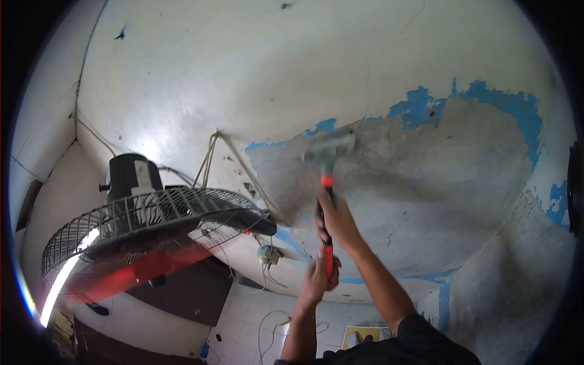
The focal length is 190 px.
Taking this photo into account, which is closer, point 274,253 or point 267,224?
point 267,224

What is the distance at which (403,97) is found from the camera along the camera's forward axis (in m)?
0.23

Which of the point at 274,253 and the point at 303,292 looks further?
the point at 274,253

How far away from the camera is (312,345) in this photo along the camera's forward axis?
0.35 m

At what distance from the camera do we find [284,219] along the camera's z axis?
0.58 metres

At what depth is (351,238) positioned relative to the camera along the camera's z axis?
312mm

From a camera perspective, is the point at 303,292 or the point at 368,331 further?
the point at 368,331

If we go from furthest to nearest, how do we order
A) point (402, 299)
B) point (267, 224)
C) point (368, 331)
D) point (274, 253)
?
point (368, 331)
point (274, 253)
point (267, 224)
point (402, 299)

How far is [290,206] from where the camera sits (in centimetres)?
51.7

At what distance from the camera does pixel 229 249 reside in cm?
110.5

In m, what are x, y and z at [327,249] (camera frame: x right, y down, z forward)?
(0.061, 0.118, 0.353)

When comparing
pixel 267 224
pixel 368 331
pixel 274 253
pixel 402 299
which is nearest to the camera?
pixel 402 299

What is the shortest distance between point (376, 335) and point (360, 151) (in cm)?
149.7

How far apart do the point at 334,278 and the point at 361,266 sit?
7.3 cm

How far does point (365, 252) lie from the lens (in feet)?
1.02

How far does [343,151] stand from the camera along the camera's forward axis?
0.32 metres

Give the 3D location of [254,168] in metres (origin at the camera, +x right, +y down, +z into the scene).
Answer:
(-0.099, -0.051, 0.437)

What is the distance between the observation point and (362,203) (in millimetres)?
445

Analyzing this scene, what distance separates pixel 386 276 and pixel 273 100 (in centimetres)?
38.9

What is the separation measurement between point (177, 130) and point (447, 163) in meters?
0.63

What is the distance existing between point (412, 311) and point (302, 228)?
1.365 feet

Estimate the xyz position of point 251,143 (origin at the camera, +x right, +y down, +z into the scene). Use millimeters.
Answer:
(-96, -98, 384)

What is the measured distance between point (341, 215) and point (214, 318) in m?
2.63
